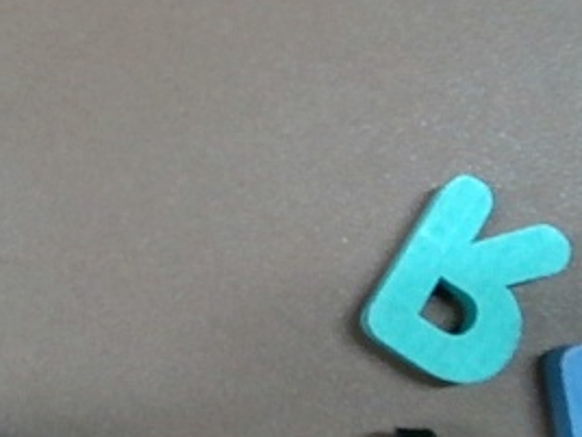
[request] At what distance from the camera does the point at (513, 103) appear? In cm, please. Reply in plain English.
[reply] The point at (513, 103) has a depth from the camera of 16.6 cm.
[request] How far is the point at (196, 370) from me, looking through this camera? In cm, please. Reply in plain English.
[reply] The distance from the camera to the point at (196, 370) is 15.3 cm.
[request] Where along the depth axis is the teal letter near (461, 283), counting from the camera? In cm, please. Reply in plain English.
[reply] Seen from the camera, the teal letter near (461, 283) lies at a depth of 15.2 cm.
[request] Camera-to-point at (98, 51) range? In cm, please. Reply in plain English.
[reply] Judging by eye, the point at (98, 51) is 15.8 cm from the camera.
[request] Are the camera and the point at (502, 251) more than 30 cm apart? (Y/N)
[reply] N
